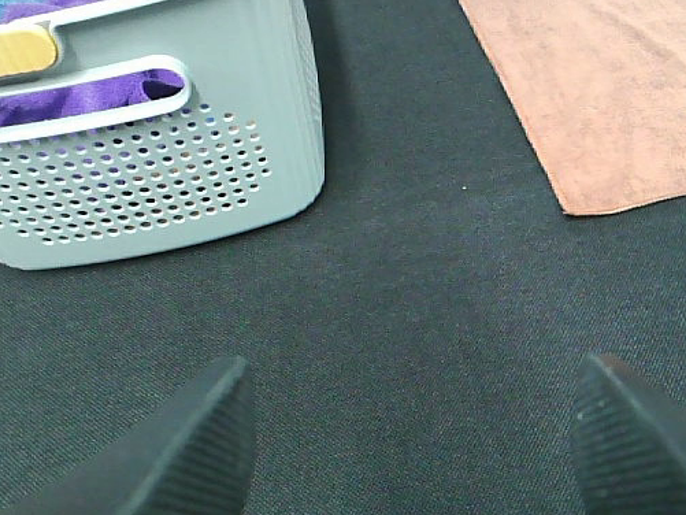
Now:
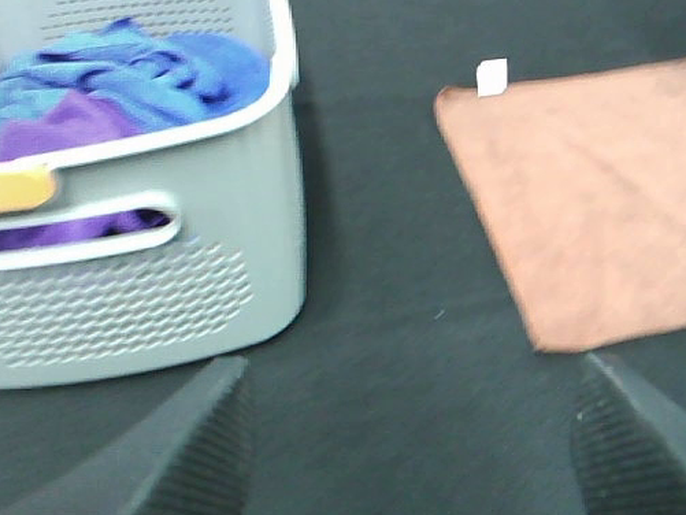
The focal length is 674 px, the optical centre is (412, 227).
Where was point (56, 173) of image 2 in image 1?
[57, 32]
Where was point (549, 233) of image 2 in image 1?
[576, 104]
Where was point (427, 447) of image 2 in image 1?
[455, 311]
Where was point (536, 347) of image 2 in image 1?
[565, 212]
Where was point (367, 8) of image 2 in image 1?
out of view
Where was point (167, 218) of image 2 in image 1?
[176, 87]
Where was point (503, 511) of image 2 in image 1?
[532, 367]
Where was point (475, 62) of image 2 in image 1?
out of view
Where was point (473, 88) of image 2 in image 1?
out of view
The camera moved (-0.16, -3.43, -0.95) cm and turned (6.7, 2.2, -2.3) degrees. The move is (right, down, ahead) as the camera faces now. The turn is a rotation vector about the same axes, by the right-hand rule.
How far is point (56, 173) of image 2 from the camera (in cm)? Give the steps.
In image 1: (57, 32)
Lens distortion: small
With the camera's turn undone = (57, 32) rotated by (-6.7, -2.2, 2.3) degrees = (40, 98)
Shift in y = 98 - 173 = -75 px
Pixels from centre = 98 - 227 = -129 px
Depth = (focal length * move down - pixels from centre * move ahead) / shift = (674 * (-3.43) - (-129) * (-0.95)) / (-75) = (-2311.82 - 122.55) / (-75) = -2434.37 / (-75) = 32.5 cm
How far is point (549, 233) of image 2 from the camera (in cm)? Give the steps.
In image 1: (576, 104)
Lens distortion: small
With the camera's turn undone = (576, 104) rotated by (-6.7, -2.2, 2.3) degrees = (550, 191)
Shift in y = 191 - 233 = -42 px
Pixels from centre = 191 - 227 = -36 px
Depth = (focal length * move down - pixels from centre * move ahead) / shift = (674 * (-3.43) - (-36) * (-0.95)) / (-42) = (-2311.82 - 34.2) / (-42) = -2346.02 / (-42) = 55.9 cm
